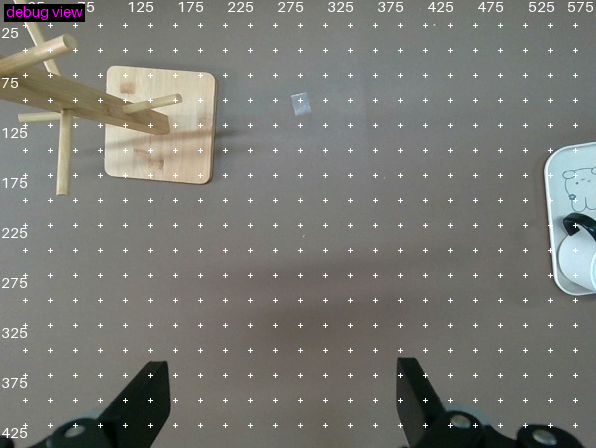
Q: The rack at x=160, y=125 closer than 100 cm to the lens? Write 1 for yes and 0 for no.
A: 1
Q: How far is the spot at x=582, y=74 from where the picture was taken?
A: About 52.4 cm from the camera.
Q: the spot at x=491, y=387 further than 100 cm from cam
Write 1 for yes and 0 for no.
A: 0
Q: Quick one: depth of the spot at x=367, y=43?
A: Close to 54.1 cm.
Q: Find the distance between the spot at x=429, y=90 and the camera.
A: Depth: 54.2 cm.
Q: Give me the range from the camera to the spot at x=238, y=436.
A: It's 62.5 cm away.
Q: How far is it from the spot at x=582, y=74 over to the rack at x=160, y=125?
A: ~59.3 cm
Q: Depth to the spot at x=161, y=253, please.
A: It's roughly 59.9 cm from the lens.
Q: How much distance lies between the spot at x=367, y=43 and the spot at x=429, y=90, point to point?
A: About 11.0 cm, straight-line.
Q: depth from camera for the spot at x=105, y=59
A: Roughly 57.1 cm from the viewpoint.
